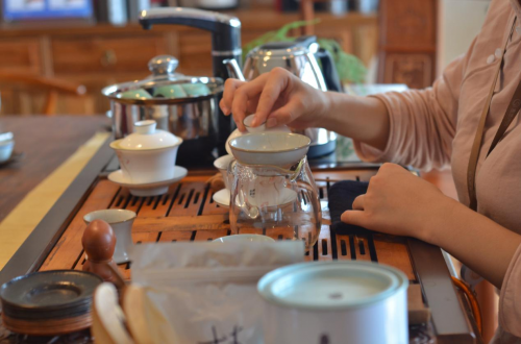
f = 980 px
the canister lid seen at (331,285) longest dimension: 0.4 feet.
the stainless steel pot longest dimension: 0.5 feet.
the canister lid seen at (331,285)/the glass tea pitcher farther from lens: The glass tea pitcher.
the stainless steel pot camera range: 4.5 feet.
the silver electric kettle camera distance: 4.7 feet.
the silver electric kettle breadth: 0.6 feet.
the glass tea pitcher_width: 0.3 feet.
